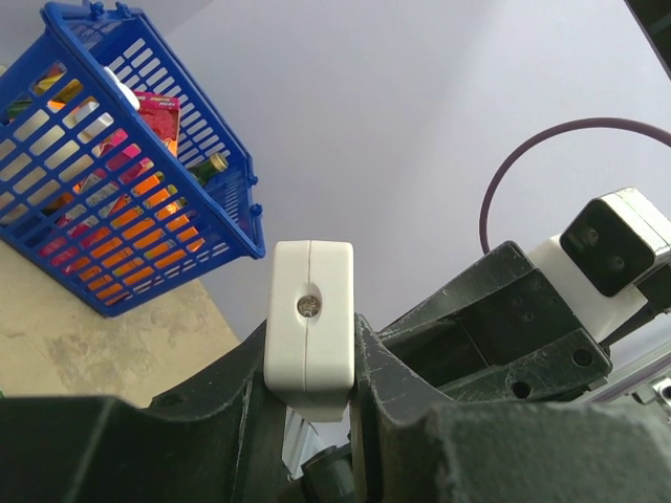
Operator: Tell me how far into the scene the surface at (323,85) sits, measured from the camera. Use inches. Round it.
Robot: 30 inches
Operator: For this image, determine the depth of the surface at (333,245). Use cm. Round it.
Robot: 10 centimeters
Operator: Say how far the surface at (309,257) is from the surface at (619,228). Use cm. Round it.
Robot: 17 centimeters
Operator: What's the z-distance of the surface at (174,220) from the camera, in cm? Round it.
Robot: 44 centimeters
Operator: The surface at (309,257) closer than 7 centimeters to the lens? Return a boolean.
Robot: False
